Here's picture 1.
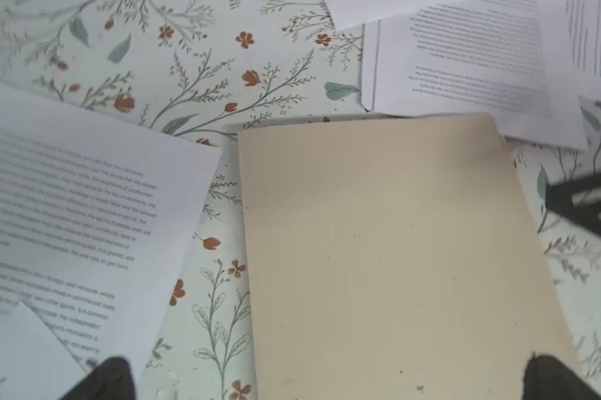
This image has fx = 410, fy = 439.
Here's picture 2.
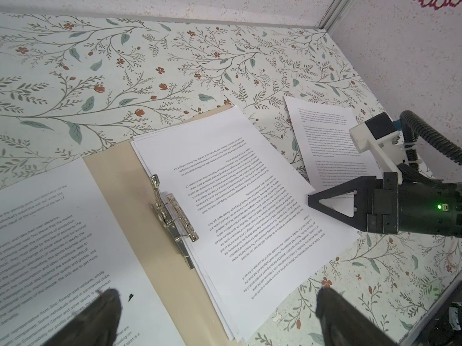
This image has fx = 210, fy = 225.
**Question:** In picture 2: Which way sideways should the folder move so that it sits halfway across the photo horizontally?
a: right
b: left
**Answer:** a

